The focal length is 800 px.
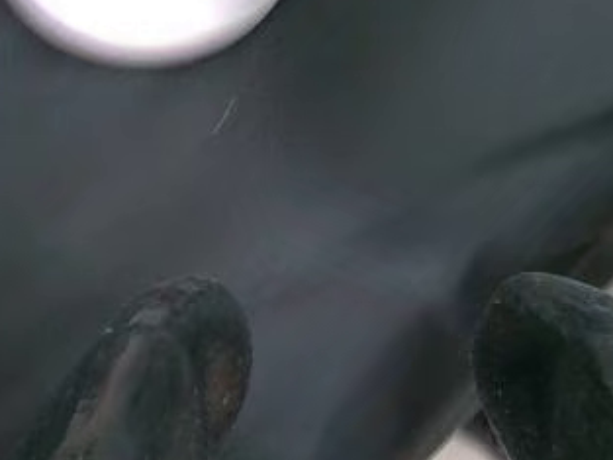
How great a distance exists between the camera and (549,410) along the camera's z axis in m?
0.079

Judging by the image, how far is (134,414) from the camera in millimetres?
68

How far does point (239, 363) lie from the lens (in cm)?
9.5

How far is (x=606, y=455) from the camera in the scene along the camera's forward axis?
6.7 cm

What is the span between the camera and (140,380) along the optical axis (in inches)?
2.82

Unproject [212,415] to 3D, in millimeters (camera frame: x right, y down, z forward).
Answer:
(-10, 21, 86)

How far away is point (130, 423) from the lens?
0.219 ft

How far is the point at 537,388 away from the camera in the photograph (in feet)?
0.271

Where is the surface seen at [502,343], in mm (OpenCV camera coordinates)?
(23, 13, 92)

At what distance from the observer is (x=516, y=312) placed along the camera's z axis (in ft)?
0.292

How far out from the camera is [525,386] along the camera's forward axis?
86mm

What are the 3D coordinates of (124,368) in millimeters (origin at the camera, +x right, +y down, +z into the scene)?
(-17, 13, 73)
